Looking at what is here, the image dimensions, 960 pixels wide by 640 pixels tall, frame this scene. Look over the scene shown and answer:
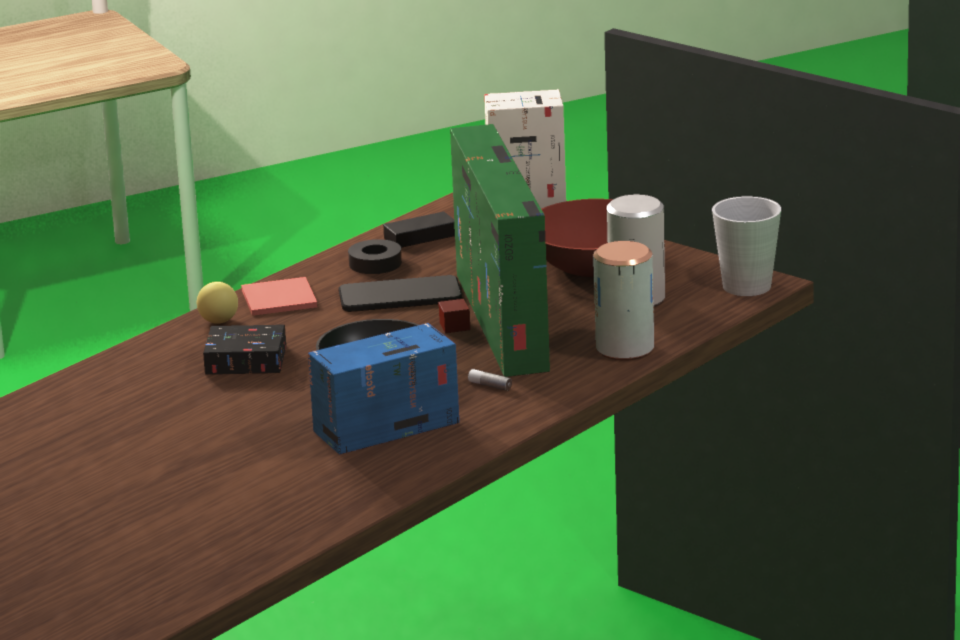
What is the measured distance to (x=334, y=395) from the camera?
315.9 cm

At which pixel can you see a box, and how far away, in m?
[420,229], 3.708 m

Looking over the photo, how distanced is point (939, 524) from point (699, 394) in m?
0.404

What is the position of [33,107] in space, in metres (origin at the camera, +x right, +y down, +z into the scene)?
(-0.760, -0.362, 5.089)

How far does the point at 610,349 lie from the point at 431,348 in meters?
0.264

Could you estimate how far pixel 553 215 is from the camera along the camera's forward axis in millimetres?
3669

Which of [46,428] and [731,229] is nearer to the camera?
[46,428]

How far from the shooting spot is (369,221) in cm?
575.0

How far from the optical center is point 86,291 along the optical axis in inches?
216.23

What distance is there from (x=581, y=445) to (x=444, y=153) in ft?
4.511

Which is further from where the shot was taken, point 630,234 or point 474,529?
point 474,529

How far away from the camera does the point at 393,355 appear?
3185mm

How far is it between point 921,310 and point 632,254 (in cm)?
64.7

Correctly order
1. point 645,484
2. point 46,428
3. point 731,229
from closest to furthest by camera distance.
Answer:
point 46,428 < point 731,229 < point 645,484

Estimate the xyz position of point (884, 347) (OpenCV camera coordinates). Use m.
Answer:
(0.529, 0.036, 3.911)

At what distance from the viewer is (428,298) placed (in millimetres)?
3539

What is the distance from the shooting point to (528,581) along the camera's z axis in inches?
174.15

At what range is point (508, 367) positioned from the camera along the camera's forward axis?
3.344 metres
